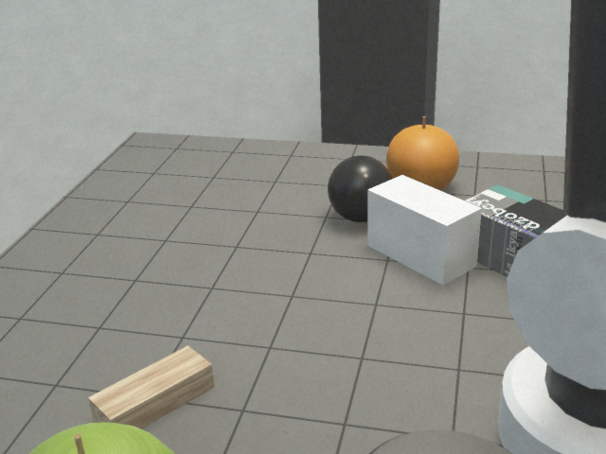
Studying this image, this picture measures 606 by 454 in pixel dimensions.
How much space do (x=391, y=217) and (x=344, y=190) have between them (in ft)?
0.173

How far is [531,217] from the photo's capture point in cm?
54.1

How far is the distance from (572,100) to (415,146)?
310 millimetres

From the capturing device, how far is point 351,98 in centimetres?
198.5

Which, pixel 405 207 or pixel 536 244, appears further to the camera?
pixel 405 207

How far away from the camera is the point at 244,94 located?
9.826 feet

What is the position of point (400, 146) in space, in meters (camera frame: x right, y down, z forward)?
(0.079, -0.066, 0.642)

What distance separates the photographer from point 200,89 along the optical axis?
306.2 centimetres

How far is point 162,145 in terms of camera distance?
30.77 inches

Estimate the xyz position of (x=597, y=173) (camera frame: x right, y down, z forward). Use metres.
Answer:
(0.120, -0.022, 0.320)

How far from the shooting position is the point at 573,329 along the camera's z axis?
1.123 feet

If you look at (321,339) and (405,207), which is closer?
(321,339)

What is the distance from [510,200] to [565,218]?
0.732 feet

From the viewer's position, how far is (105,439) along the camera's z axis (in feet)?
1.050

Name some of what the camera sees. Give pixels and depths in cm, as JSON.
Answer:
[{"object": "block", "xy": [153, 390], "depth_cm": 43.2}]

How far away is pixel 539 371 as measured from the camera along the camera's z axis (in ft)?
1.337

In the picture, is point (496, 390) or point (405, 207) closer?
point (496, 390)

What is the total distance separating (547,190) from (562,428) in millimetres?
331
